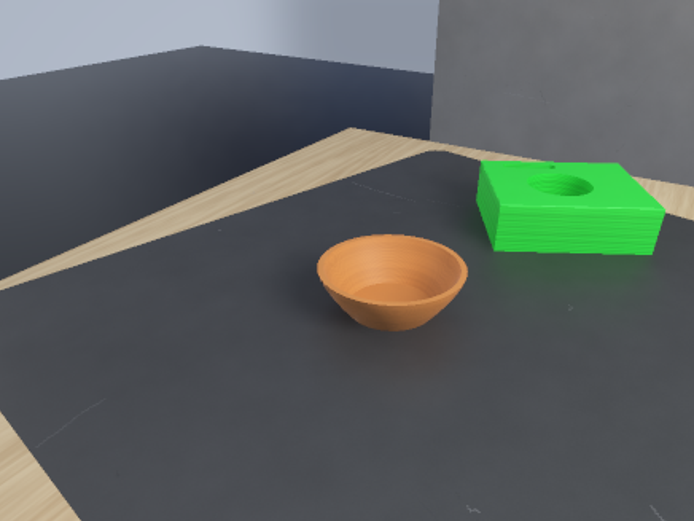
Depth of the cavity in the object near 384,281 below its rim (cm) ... 2.1 cm
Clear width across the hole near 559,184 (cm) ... 4.1 cm
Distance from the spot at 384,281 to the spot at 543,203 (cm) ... 10.9 cm
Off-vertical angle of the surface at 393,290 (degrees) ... 89°
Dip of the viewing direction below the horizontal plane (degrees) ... 27°
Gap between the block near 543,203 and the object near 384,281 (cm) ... 5.6 cm
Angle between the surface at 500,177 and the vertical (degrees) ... 89°
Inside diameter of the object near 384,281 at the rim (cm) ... 6.8 cm
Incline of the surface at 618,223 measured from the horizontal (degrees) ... 90°
